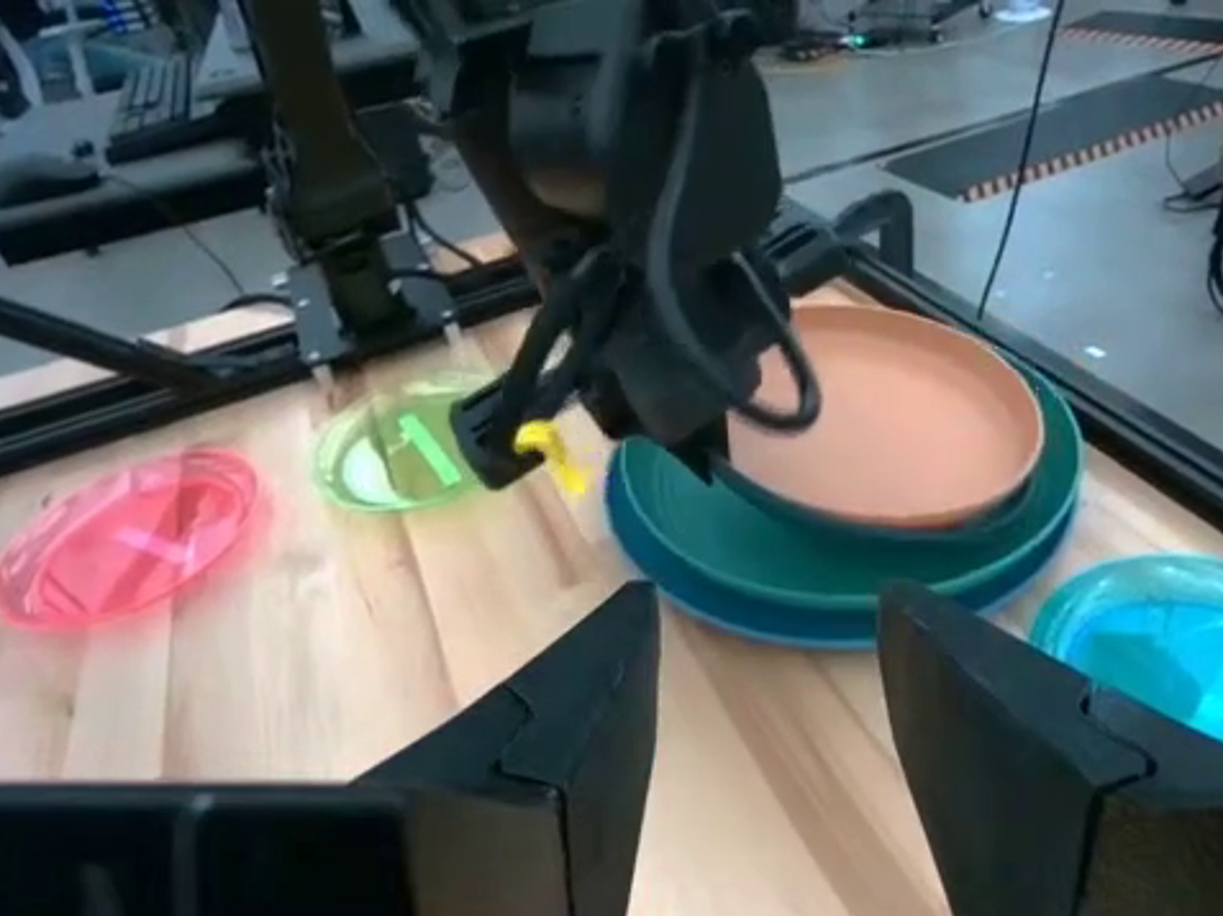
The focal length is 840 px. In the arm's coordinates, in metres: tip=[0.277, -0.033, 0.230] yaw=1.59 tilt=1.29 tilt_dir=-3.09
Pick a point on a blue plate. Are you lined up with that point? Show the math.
Blue plate: pixel (1201, 632)
Spot straight below the gripper: below the picture
Error right in the picture ≈ 0.193 m
Error up in the picture ≈ 0.184 m
Picture right, in the arm's axes = (cos(yaw), sin(yaw)) = (cos(1.59), sin(1.59)) = (-0.019, 1.000)
Picture up, in the arm's axes = (-sin(yaw), cos(yaw)) = (-1.000, -0.019)
Move = error right × picture right + error up × picture up = 0.193 × (-0.019, 1.000) + 0.184 × (-1.000, -0.019) = (-0.188, 0.190) m
New position = tip + move = (0.277, -0.033) + (-0.188, 0.190) = (0.089, 0.157) m
Length of the move = √((-0.188)² + 0.190²) = 0.267 m
Lined up (within 0.02 m)? 0.267 ≥ 0.02, so no
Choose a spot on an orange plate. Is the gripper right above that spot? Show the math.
Orange plate: pixel (921, 447)
Spot straight below the gripper: below the picture
Error right in the picture ≈ 0.090 m
Error up in the picture ≈ 0.312 m
Picture right, in the arm's axes = (cos(yaw), sin(yaw)) = (cos(1.59), sin(1.59)) = (-0.019, 1.000)
Picture up, in the arm's axes = (-sin(yaw), cos(yaw)) = (-1.000, -0.019)
Move = error right × picture right + error up × picture up = 0.090 × (-0.019, 1.000) + 0.312 × (-1.000, -0.019) = (-0.314, 0.084) m
New position = tip + move = (0.277, -0.033) + (-0.314, 0.084) = (-0.037, 0.051) m
Length of the move = √((-0.314)² + 0.084²) = 0.325 m
Lined up (within 0.02 m)? 0.325 ≥ 0.02, so no
